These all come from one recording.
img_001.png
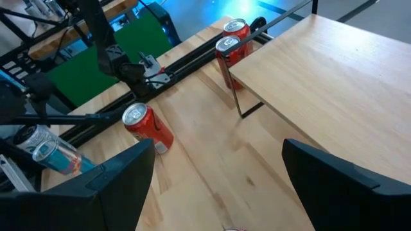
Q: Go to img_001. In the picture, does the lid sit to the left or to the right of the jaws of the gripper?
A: left
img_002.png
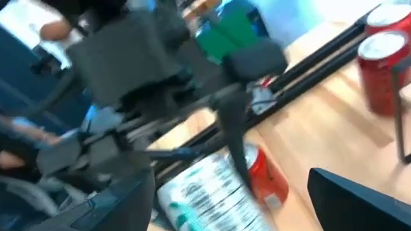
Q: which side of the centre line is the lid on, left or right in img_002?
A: right
